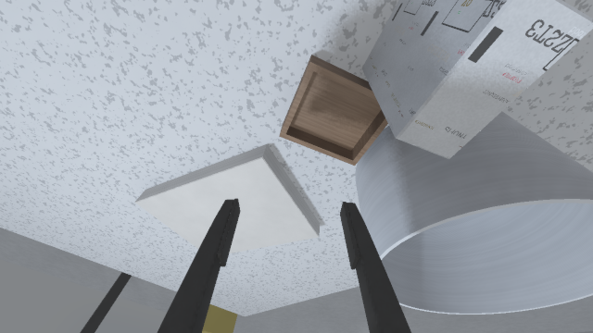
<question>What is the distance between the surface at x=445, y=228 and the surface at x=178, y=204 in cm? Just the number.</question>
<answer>30.4</answer>
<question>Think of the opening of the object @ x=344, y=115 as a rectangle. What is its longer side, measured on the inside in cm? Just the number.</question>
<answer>6.4</answer>
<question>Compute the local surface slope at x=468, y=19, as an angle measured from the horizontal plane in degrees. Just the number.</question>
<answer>90</answer>
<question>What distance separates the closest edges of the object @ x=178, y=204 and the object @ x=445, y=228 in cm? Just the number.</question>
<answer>6.3</answer>
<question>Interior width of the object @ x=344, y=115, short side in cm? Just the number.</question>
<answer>5.5</answer>
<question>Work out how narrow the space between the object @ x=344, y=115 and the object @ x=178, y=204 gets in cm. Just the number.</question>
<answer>2.7</answer>
